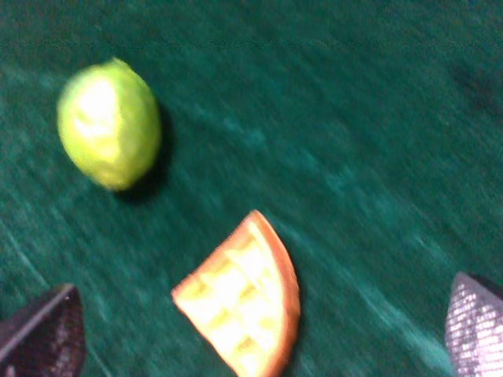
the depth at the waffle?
roughly 30.7 centimetres

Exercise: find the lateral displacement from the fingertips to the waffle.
1.0 centimetres to the left

